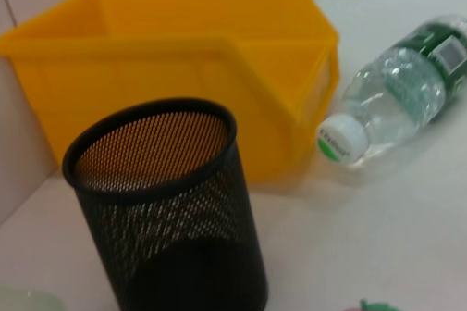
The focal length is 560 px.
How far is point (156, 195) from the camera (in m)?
0.229
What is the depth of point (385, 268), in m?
0.304
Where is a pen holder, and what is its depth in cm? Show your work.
Pixel: (168, 210)
Edges: (90, 230), (248, 199)
Size in the image = √((248 - 90)² + (230 - 199)²) = 161 px
Physical size ≈ 7.4 cm
Distance from the camera = focal length · physical size / size in the image = 560 · 7.4 / 161 = 25.7 cm
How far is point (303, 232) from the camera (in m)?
0.340
